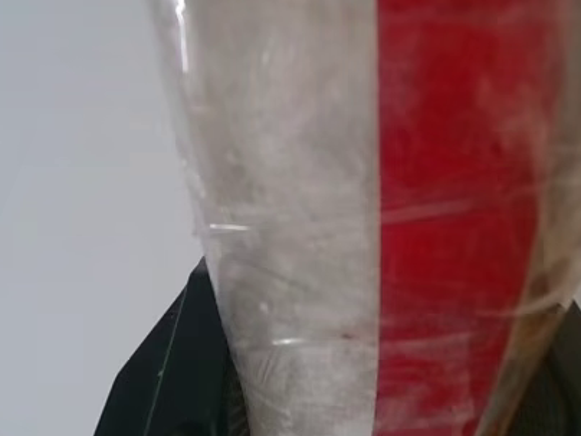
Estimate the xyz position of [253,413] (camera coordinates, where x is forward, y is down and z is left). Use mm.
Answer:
(73, 25, 5)

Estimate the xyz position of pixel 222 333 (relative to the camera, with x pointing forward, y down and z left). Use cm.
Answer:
(7.0, 1.4, 0.8)

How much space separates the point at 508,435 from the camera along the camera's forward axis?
0.07m

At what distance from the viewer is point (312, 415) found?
6.9 centimetres

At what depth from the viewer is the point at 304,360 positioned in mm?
65

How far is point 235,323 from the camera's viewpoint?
68mm

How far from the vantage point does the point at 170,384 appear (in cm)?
6.5

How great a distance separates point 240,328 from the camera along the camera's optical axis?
6.7cm

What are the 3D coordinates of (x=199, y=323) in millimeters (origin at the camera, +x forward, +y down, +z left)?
(72, 13, 11)

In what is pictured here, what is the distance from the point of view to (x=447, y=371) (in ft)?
0.21

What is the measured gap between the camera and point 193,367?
2.62 inches

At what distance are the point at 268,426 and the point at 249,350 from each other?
0.01m

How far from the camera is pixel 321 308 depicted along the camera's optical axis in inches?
2.40
